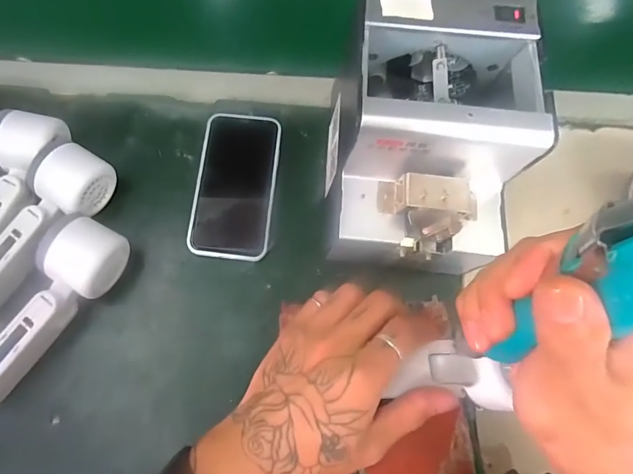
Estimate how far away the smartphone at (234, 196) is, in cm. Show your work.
Edge pixels: (242, 115), (226, 259)
Physical size across the line of sight ~ 13.9 cm
Size in the image = sqrt((242 - 226)**2 + (259 - 115)**2) = 145 px
Focal length ~ 420 px
Depth = focal length * physical size / size in the image = 420 * 13.9 / 145 = 40.3 cm
